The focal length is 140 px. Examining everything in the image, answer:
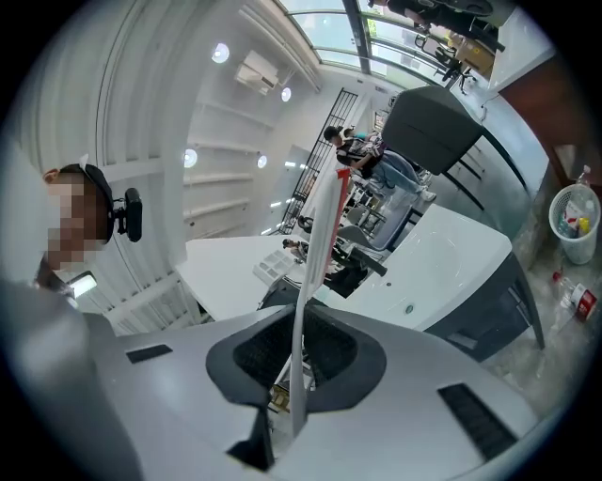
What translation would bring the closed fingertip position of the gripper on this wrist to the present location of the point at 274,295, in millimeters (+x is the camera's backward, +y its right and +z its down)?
(-1583, -332, 687)

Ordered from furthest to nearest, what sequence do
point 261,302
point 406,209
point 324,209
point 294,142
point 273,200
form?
1. point 273,200
2. point 294,142
3. point 261,302
4. point 406,209
5. point 324,209

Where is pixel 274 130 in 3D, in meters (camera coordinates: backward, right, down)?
(-5.052, -1.124, -4.458)

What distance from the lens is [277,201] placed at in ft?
21.785

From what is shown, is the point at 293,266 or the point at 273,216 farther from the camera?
the point at 273,216

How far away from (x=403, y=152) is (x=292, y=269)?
11.056ft

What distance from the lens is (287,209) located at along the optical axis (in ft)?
22.588

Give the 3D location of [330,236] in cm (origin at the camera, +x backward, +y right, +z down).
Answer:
(-10.1, 2.1, 0.0)

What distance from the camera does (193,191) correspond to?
165.54 inches

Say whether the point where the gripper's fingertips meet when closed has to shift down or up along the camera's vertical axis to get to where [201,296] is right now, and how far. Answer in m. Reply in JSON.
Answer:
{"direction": "down", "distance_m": 0.796}

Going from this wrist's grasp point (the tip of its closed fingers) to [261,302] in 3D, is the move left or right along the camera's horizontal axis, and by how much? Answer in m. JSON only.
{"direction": "left", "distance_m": 0.491}

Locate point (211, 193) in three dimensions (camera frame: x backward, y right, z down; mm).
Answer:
(-4822, -3475, -1690)

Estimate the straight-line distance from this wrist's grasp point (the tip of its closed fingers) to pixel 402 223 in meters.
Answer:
1.005

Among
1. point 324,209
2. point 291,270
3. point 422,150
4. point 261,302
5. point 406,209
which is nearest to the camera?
point 324,209

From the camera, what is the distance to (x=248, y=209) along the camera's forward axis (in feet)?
21.920

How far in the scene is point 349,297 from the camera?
2.419ft

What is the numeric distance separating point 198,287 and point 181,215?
3.504 feet

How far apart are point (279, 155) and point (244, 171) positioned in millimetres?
1668

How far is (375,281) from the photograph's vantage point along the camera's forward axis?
1.934 ft

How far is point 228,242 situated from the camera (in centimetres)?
356.9

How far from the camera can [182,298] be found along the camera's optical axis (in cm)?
215.5

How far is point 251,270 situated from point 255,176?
4663 mm

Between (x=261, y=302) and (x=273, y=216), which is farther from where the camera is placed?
(x=273, y=216)

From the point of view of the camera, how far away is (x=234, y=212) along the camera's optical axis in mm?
6089

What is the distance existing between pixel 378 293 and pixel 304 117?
6211mm

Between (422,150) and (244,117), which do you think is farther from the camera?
(244,117)

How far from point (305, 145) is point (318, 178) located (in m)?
1.409
